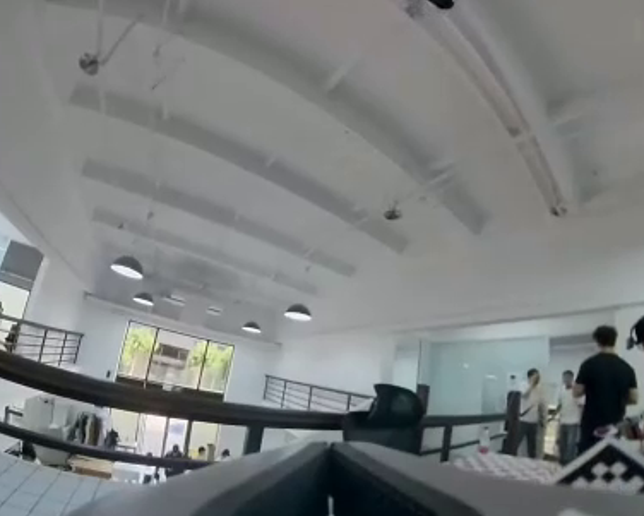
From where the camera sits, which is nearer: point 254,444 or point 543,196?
point 254,444

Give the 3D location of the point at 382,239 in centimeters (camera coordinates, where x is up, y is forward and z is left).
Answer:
(32.9, 429.4, -100.7)

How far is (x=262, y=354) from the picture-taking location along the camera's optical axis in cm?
568.4

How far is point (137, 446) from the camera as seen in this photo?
3.57 metres

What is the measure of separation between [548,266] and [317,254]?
3754 mm

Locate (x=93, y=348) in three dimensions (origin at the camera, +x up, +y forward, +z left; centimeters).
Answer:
(-164.4, 407.2, 478.0)

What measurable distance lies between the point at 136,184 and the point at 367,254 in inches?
161.88

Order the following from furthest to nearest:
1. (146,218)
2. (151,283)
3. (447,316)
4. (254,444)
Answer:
(151,283), (146,218), (447,316), (254,444)

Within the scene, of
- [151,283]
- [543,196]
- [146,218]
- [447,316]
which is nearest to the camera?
[543,196]

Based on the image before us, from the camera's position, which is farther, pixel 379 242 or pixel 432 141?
pixel 379 242

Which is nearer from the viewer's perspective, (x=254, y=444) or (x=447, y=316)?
(x=254, y=444)

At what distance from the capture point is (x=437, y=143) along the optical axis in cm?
263.0

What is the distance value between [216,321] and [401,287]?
13.425ft

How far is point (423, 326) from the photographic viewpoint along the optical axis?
12.158 ft

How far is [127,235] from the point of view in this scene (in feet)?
14.48

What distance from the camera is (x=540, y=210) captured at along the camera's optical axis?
2.87 metres

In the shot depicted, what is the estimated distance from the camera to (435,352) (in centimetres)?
508.8

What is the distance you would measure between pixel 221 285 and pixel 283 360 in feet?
7.79

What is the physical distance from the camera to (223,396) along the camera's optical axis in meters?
4.88

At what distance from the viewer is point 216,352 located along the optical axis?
5.23 meters

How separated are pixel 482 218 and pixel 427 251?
109.2 centimetres

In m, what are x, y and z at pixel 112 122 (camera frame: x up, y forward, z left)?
(1.842, 2.667, 2.588)

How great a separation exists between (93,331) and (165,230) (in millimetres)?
2715
